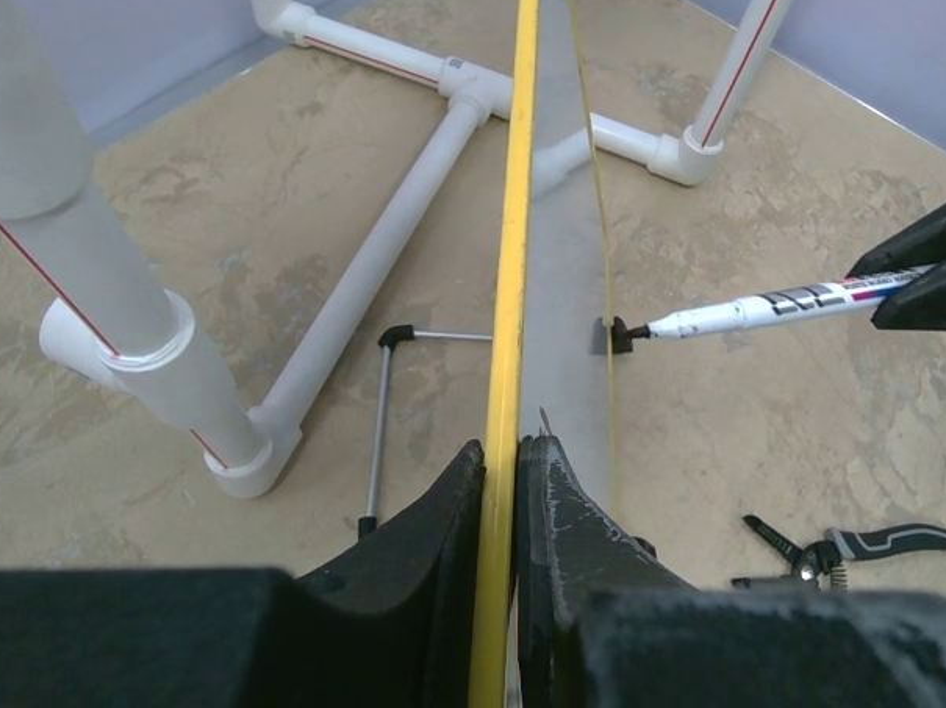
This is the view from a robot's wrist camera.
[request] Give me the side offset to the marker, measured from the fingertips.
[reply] 9.9 cm right, roughly.
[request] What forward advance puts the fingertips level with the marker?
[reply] Approximately 6.4 cm.
